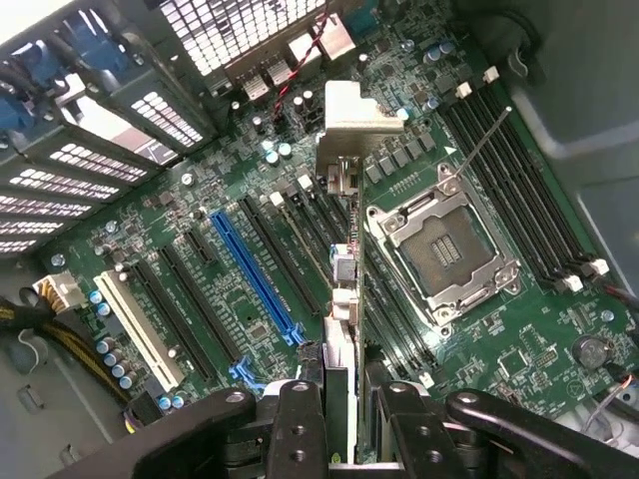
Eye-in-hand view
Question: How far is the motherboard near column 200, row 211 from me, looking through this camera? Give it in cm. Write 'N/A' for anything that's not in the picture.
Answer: 25.5 cm, roughly.

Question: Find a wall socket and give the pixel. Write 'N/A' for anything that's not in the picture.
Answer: N/A

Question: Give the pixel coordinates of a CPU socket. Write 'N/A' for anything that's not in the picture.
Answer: column 440, row 245

